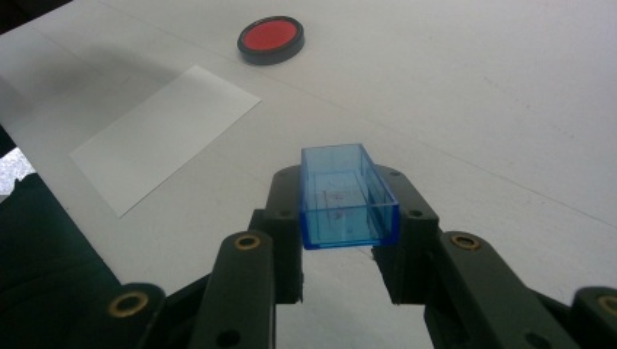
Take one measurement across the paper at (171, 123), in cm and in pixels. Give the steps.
Physical size ≈ 14.4 cm
Edge pixels: (95, 185), (224, 81)
Size in the image = √((224 - 95)² + (185 - 81)²) = 166 px
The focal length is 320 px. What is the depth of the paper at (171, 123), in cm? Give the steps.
Distance = focal length × physical size / size in the image = 320 × 14.4 / 166 = 27.8 cm
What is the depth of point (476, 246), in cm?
6.9
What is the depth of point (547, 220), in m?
0.177
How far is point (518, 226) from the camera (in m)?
0.178
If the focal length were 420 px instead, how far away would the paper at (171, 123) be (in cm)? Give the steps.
Distance = focal length × physical size / size in the image = 420 × 14.4 / 166 = 36.4 cm
